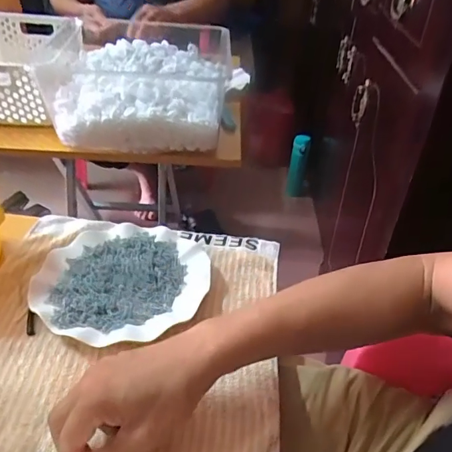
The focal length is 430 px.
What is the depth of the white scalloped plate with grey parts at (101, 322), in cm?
49.2
